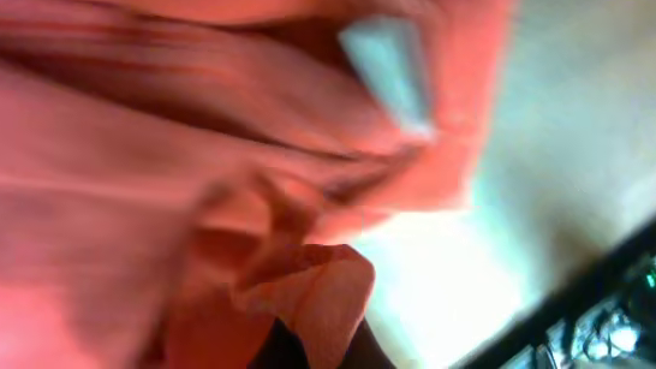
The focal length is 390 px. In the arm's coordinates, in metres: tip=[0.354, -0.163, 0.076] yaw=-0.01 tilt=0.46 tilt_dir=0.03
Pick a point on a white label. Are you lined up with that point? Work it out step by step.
White label: at (389, 69)
Where the gripper would land: (234, 157)
Gap right in the picture ~ 0.067 m
Gap up in the picture ~ 0.033 m
Picture right, in the arm's axes = (cos(yaw), sin(yaw)) = (cos(-0.01), sin(-0.01)) = (1.000, -0.010)
Picture up, in the arm's axes = (-sin(yaw), cos(yaw)) = (0.010, 1.000)
Move = gap right * picture right + gap up * picture up = 0.067 * (1.000, -0.010) + 0.033 * (0.010, 1.000) = (0.067, 0.032) m
New position = tip + move = (0.354, -0.163) + (0.067, 0.032) = (0.421, -0.131) m
Distance to move = sqrt(0.067**2 + 0.032**2) = 0.074 m
Lined up (within 0.02 m)? 0.074 >= 0.02, so no
